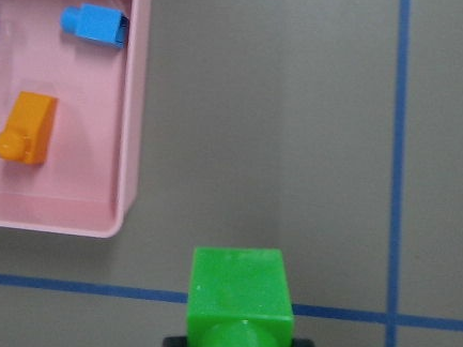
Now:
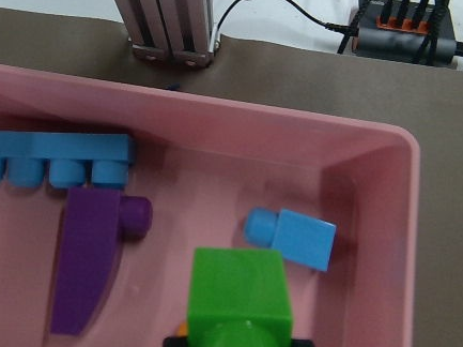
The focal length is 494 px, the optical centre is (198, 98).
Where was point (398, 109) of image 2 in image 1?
out of view
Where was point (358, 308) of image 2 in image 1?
[141, 67]
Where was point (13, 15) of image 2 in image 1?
out of view
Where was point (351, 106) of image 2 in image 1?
out of view
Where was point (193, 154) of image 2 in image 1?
out of view
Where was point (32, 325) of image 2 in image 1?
out of view
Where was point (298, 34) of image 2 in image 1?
out of view
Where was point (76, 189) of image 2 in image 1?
out of view
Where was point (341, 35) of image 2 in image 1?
out of view
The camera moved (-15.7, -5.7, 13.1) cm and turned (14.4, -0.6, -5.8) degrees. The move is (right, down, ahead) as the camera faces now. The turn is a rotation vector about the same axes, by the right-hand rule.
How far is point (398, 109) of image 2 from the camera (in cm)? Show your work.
Same point in image 1: out of view, so can't triangulate
Estimated depth: about 39.2 cm
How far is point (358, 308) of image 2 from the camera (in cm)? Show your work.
Same point in image 1: (141, 67)
Lens distortion: small
Corrected for the turn = (141, 67) rotated by (-14.4, 0.6, 5.8) degrees = (143, 187)
Disparity in x = 143 - 358 = -215 px
Pixels from centre = 143 - 198 = -55 px
Depth = (focal length * move right - pixels from centre * move ahead) / disparity = (494 * (-15.7) - (-55) * 13.1) / (-215) = (-7755.8 - (-720.5)) / (-215) = -7035.3 / (-215) = 32.7 cm
